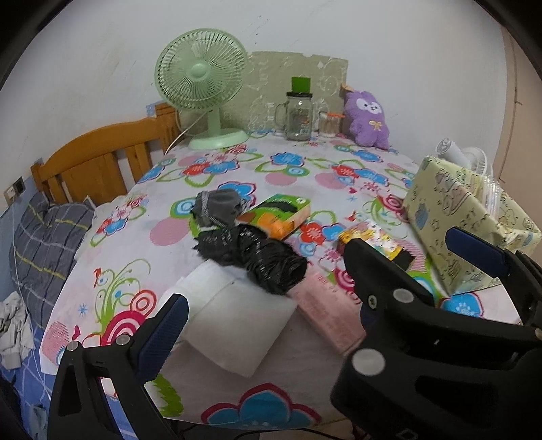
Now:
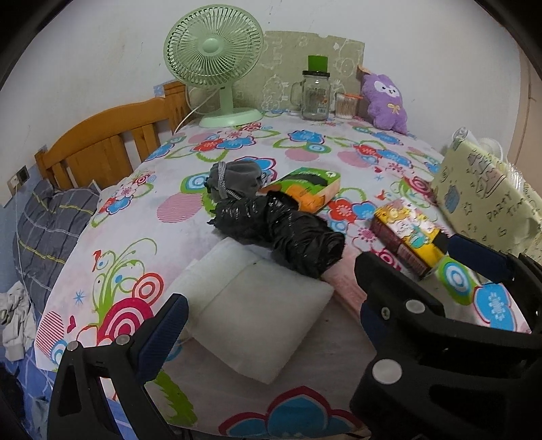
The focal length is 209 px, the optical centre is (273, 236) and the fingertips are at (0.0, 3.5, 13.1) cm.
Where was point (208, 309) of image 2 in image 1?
[196, 317]
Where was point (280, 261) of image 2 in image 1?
[253, 281]
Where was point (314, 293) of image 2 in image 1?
[280, 307]
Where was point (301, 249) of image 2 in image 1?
[266, 272]
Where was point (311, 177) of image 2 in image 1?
[283, 204]
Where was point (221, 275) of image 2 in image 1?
[206, 291]
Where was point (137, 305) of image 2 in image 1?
[134, 316]
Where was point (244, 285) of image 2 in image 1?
[224, 299]
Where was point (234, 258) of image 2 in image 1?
[216, 276]
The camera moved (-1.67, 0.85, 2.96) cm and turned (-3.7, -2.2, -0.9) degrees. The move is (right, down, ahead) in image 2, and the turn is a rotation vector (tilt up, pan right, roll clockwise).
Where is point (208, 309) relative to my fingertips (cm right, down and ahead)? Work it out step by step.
Same point in image 1: (196, 317)
Lens distortion: too large to triangulate
Depth by eye ≈ 11.2 cm
Right of the camera ≈ -3.8 cm
Down from the camera ≈ 4.2 cm
Offset = (right, down, depth) − fingertips = (-3.8, 4.2, 11.2) − (0.0, 3.5, 13.1) = (-3.8, 0.7, -1.9) cm
Is that point where the fingertips would close? maybe
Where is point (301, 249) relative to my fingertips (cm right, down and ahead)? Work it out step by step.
Same point in image 1: (266, 272)
Lens distortion: small
Without the rotation = (266, 272) rotated by (3.7, 2.2, 0.9) degrees = (274, 258)
Shift in x = 274 − 301 = -27 px
Pixels from centre = 274 − 273 = 1 px
Depth = (focal length × move right − pixels from centre × move ahead) ÷ shift = (209 × (-1.67) − 1 × 2.96) ÷ (-27) = (-349.03 − 2.96) ÷ (-27) = -351.99 ÷ (-27) = 13.0 cm
Right of the camera = (x − centre x) × depth ÷ focal length = (301 − 273) × 13.0 ÷ 209 = 1.7 cm
Down from the camera = (y − centre y) × depth ÷ focal length = (249 − 236) × 13.0 ÷ 209 = 0.8 cm
Offset = (right, down, depth) − fingertips = (1.7, 0.8, 13.0) − (0.0, 3.5, 13.1) = (1.7, -2.7, -0.1) cm
Is that point where the fingertips would close? no
